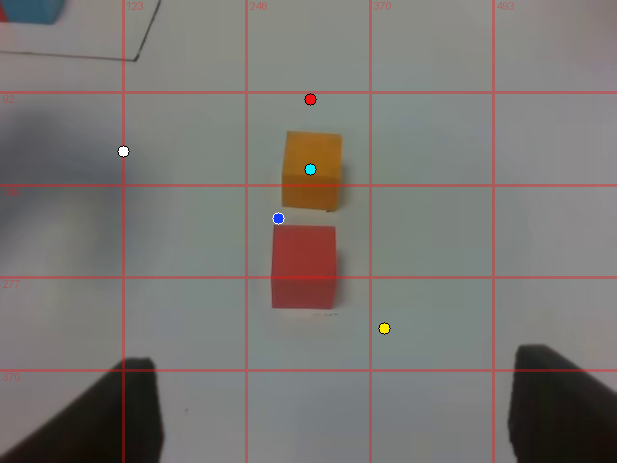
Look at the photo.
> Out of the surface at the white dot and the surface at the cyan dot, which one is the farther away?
The surface at the white dot.
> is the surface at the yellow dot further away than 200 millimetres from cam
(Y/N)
Y.
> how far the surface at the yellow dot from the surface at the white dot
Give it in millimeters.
250 millimetres.
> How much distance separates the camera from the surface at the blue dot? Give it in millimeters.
430 millimetres.
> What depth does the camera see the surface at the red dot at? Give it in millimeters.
510 millimetres.
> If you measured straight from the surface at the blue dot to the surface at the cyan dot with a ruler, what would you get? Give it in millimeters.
49 millimetres.
